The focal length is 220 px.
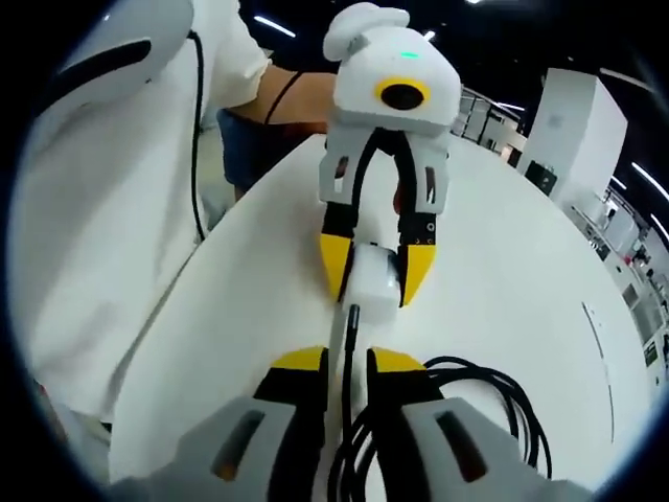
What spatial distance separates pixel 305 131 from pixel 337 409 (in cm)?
66.1

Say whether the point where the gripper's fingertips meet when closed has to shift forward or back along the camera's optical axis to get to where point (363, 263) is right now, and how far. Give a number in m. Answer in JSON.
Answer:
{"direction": "forward", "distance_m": 0.028}

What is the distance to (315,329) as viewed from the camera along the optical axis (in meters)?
0.148

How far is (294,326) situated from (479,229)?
0.306 metres

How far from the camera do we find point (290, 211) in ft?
0.819

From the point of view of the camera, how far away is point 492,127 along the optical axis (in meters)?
4.049

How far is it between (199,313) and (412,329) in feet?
0.543

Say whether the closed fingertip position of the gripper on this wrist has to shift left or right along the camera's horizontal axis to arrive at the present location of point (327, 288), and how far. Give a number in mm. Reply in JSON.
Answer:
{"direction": "left", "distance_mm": 27}

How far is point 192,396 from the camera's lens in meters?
0.091

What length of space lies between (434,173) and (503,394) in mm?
183

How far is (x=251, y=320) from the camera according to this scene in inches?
5.64

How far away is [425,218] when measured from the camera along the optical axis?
14.6 centimetres

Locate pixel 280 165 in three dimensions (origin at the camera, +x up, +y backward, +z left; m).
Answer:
(0.155, -0.353, 0.116)

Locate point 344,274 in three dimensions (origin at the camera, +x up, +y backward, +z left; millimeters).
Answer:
(-14, -157, 2)

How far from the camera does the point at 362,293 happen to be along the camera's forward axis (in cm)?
14.0

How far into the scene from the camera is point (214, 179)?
169.1cm

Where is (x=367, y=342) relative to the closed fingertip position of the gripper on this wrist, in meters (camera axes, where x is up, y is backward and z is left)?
(-0.007, -0.020, -0.003)

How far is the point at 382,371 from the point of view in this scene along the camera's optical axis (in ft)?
0.274

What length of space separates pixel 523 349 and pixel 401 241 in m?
0.170

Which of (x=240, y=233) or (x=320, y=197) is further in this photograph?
(x=240, y=233)

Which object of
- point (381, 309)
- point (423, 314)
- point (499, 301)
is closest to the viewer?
point (381, 309)

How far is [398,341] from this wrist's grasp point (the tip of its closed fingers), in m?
0.036

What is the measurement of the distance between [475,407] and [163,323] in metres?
0.242

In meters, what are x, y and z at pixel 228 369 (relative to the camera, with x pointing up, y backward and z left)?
(-0.074, -0.113, 0.076)

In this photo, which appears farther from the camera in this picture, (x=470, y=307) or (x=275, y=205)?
(x=275, y=205)

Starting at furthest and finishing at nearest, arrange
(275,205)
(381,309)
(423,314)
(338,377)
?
(275,205) → (423,314) → (381,309) → (338,377)
